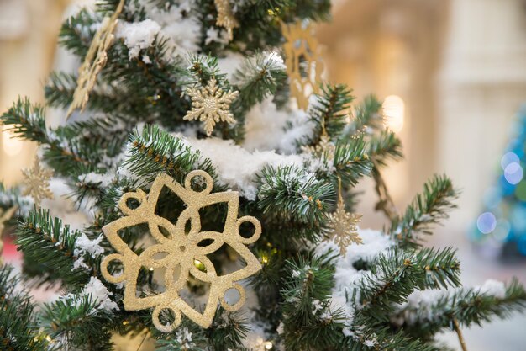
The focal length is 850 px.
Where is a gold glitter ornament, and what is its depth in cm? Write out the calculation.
Location: (180, 250)
Endpoints: (101, 270), (260, 230)
Apparent size = sqrt((260 - 101)**2 + (270 - 230)**2) = 164 px
Real size ~ 14.6 cm
Depth = focal length * real size / apparent size = 850 * 14.6 / 164 = 75.7 cm
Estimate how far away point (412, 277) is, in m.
0.764
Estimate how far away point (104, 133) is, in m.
0.931
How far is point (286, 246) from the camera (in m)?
0.849
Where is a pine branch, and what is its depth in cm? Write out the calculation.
Location: (405, 278)
Endpoints: (360, 298), (454, 257)
Apparent size = sqrt((454 - 360)**2 + (298 - 257)**2) = 103 px
Real size ~ 9.4 cm
Depth = focal length * real size / apparent size = 850 * 9.4 / 103 = 77.6 cm
